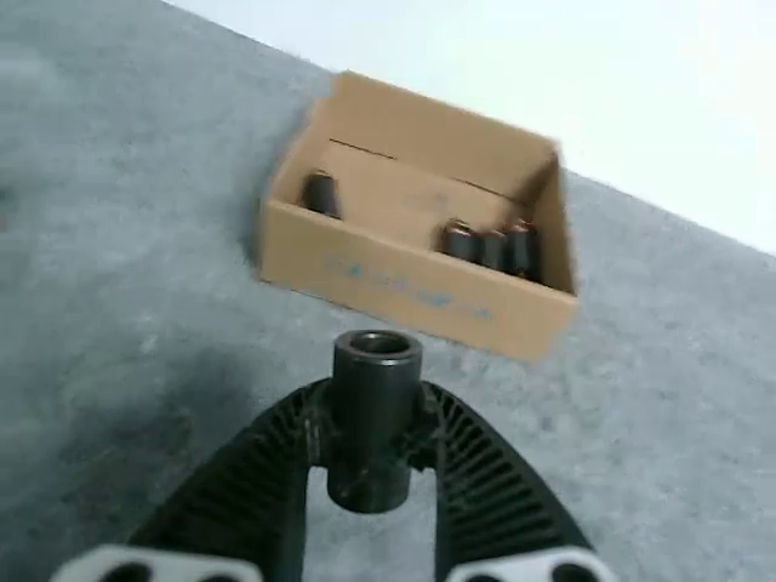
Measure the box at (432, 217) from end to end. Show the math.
Real size ≈ 15.6 cm
Edges: (280, 166), (570, 264)
Size in the image = √((570 − 280)² + (264 − 166)²) = 306 px
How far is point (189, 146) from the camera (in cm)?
33.7
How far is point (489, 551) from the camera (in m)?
0.08
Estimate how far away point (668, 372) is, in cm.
31.4
